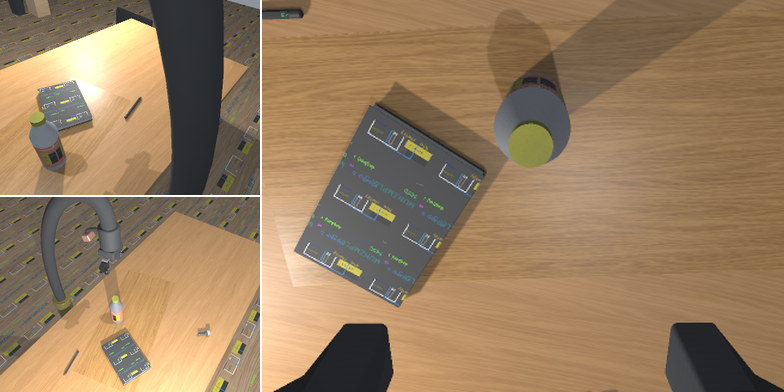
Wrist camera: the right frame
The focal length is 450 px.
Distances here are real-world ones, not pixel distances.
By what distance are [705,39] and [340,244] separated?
441 mm

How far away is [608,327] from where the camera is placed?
0.56 meters

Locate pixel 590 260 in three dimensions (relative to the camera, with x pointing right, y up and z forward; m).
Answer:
(0.080, -0.076, 0.525)

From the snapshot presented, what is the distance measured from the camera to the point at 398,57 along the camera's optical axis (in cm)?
45.1

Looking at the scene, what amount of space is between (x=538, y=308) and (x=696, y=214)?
216 mm

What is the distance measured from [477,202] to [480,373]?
0.24 metres

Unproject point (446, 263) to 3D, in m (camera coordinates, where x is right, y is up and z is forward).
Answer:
(-0.090, -0.080, 0.533)

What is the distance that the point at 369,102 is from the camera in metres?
0.47

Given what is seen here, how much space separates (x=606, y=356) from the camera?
1.879 ft

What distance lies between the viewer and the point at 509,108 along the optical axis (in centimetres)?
33.3

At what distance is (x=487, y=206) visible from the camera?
0.51 metres

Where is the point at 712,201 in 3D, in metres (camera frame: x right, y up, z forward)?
(0.209, -0.006, 0.493)

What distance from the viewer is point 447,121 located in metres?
0.47

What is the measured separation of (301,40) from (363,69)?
0.209 ft

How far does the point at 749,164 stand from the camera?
47.7cm

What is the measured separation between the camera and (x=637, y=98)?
0.46 meters

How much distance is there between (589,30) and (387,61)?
204mm
